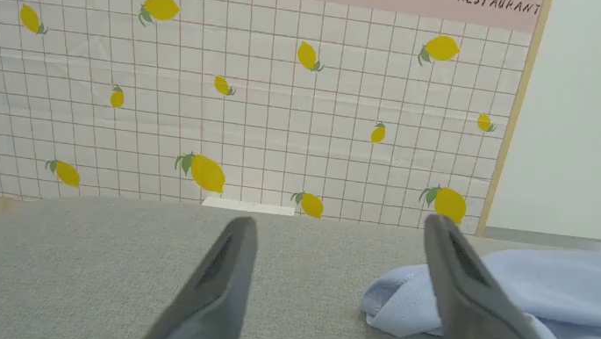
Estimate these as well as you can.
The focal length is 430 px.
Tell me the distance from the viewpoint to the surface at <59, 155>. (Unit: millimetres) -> 1072 mm from the camera.
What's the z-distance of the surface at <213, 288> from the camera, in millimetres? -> The surface at <213, 288> sits about 83 mm away.
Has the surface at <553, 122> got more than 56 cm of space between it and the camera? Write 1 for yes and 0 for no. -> 1
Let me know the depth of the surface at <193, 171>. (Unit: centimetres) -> Estimated at 106.1 cm.
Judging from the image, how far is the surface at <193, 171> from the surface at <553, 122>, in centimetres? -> Best guess: 95.4 cm.
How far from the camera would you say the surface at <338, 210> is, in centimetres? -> 105.6 cm, roughly.
